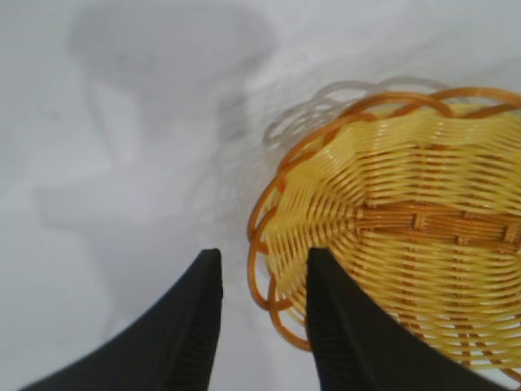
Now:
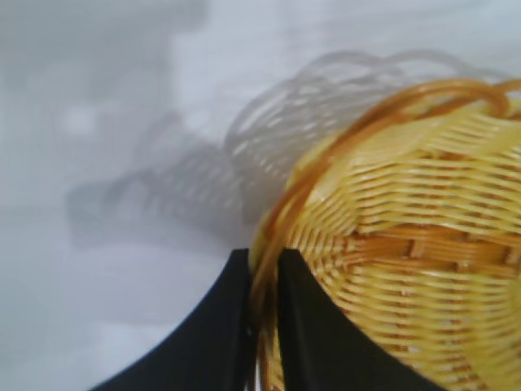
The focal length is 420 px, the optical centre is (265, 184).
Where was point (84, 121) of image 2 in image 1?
[218, 121]
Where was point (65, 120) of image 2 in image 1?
[207, 122]
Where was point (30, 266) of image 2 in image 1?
[199, 225]
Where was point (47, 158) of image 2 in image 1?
[200, 149]
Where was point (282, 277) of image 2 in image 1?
on the gripper
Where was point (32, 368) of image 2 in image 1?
hidden
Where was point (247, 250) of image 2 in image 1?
on the gripper
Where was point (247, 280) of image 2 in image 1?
on the gripper
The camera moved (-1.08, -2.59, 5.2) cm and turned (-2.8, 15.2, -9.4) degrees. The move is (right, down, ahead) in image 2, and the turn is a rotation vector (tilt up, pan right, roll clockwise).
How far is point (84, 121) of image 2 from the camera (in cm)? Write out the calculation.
Match in image 1: (218, 121)
Lens distortion: small
Corrected for the turn = (218, 121) rotated by (2.8, -15.2, 9.4) degrees = (112, 78)
Disparity in y = 78 - 121 = -43 px
Pixels from centre = 78 - 184 = -106 px
Depth = (focal length * move down - pixels from centre * move ahead) / disparity = (420 * (-2.59) - (-106) * 5.2) / (-43) = (-1087.8 - (-551.2)) / (-43) = -536.6 / (-43) = 12.5 cm
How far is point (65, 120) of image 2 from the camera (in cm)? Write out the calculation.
Match in image 1: (207, 122)
Lens distortion: small
Corrected for the turn = (207, 122) rotated by (2.8, -15.2, 9.4) degrees = (100, 76)
Disparity in y = 76 - 120 = -44 px
Pixels from centre = 76 - 184 = -108 px
Depth = (focal length * move down - pixels from centre * move ahead) / disparity = (420 * (-2.59) - (-108) * 5.2) / (-44) = (-1087.8 - (-561.6)) / (-44) = -526.2 / (-44) = 12.0 cm
